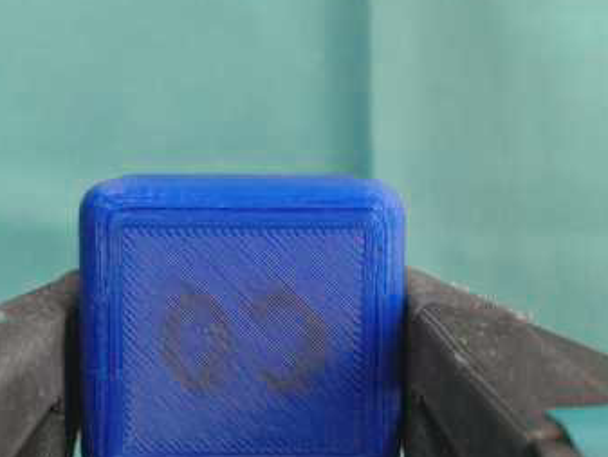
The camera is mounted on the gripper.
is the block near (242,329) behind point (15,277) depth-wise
No

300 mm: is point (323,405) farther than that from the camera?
No

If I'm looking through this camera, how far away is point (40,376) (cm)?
The depth is 13.5 cm.

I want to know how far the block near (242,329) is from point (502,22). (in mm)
Just about 340 mm.

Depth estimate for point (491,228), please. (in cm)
Roughly 44.9 cm from the viewpoint.

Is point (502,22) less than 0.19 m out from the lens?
No

